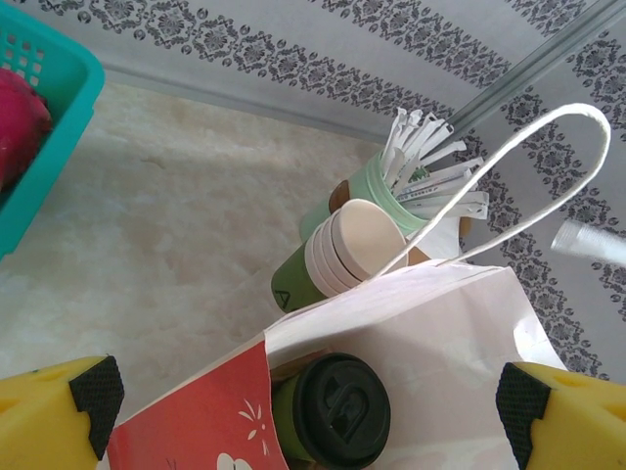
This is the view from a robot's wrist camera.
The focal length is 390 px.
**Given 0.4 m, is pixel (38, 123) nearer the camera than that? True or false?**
true

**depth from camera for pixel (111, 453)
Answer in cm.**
Roughly 28.7 cm.

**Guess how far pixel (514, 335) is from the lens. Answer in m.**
Close to 0.263 m.

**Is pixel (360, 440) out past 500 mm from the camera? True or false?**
false

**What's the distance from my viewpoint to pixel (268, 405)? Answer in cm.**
I'd say 13.2 cm.

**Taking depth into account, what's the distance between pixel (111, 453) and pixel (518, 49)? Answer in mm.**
About 856 mm apart.

